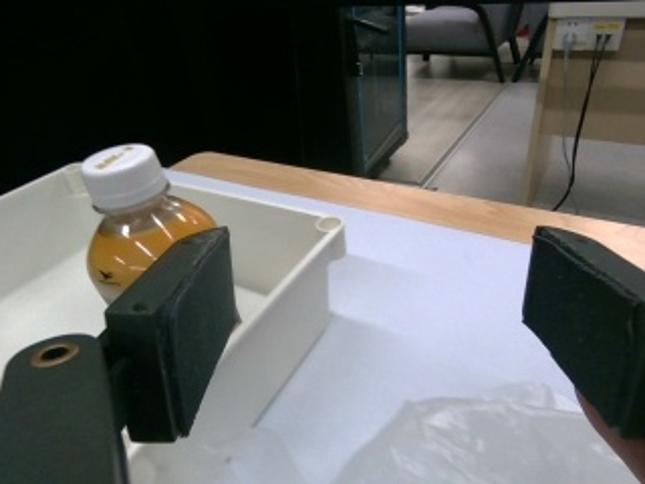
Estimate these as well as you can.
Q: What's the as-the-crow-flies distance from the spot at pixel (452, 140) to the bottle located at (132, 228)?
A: 2.219 m
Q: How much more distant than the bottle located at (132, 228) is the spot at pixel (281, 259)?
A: 0.145 m
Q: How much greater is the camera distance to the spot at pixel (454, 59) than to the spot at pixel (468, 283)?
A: 3.211 m
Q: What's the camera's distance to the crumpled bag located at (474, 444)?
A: 0.147 m
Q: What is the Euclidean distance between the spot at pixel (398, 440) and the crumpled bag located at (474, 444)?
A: 0.027 m
